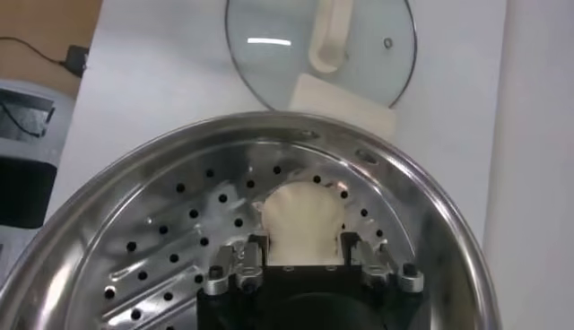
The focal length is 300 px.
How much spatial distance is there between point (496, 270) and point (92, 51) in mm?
632

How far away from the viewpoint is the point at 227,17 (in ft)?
1.297

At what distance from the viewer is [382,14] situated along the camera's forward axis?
440 mm

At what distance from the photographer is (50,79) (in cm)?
97.7

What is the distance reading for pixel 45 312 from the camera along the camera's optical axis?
17.9cm

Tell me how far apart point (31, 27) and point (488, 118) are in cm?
134.2

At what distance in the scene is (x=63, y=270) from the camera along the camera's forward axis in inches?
7.33

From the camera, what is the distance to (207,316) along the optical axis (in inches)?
5.36

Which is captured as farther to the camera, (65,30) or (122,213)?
(65,30)

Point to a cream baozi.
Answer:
(304, 213)

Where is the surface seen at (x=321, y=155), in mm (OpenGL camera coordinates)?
(26, 12, -239)

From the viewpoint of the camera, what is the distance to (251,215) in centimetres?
24.7

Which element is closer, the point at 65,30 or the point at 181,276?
the point at 181,276

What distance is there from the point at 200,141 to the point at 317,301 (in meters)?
0.138

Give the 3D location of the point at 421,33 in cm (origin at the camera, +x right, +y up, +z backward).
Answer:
(20.5, 21.1, -45.3)

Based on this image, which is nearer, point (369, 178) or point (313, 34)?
point (369, 178)

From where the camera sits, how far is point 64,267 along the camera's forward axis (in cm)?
18.7

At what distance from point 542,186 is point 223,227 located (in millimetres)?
509
